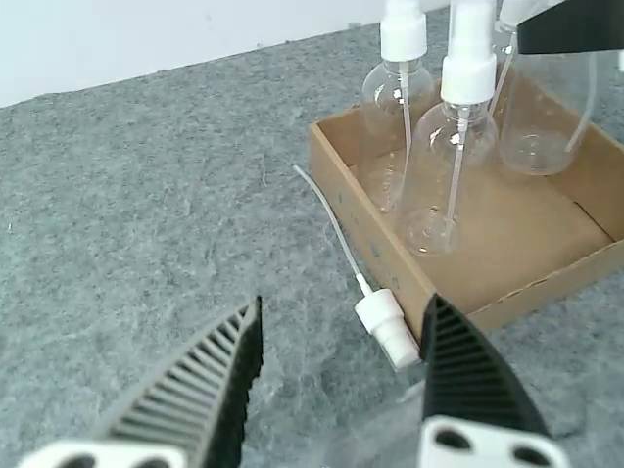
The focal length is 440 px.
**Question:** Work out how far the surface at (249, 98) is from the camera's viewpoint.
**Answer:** ~14.1 inches

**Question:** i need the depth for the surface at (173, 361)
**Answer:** ~3.7 inches

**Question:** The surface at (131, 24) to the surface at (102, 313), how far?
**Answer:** ~9.9 inches

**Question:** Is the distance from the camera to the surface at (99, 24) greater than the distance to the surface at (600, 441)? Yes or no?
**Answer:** Yes

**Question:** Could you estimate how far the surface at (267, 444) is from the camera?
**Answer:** ~8.9 inches

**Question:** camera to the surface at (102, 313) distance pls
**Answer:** ~10.3 inches

